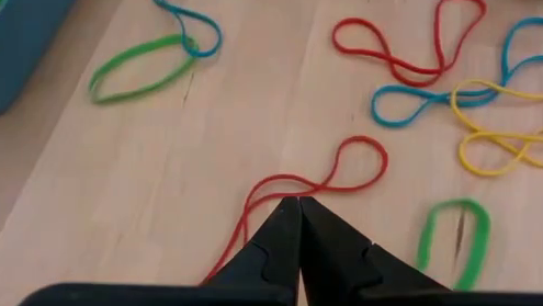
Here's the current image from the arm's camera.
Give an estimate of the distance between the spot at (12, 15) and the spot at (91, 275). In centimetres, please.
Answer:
Estimated: 15.6 cm.
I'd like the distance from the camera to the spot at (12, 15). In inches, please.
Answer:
The spot at (12, 15) sits about 7.8 in away.
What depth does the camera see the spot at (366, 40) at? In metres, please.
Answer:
It's 0.237 m away.
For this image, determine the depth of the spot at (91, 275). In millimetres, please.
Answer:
Approximately 177 mm.
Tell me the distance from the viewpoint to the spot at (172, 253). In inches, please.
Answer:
Approximately 7.1 in.
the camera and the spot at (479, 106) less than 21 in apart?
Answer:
yes
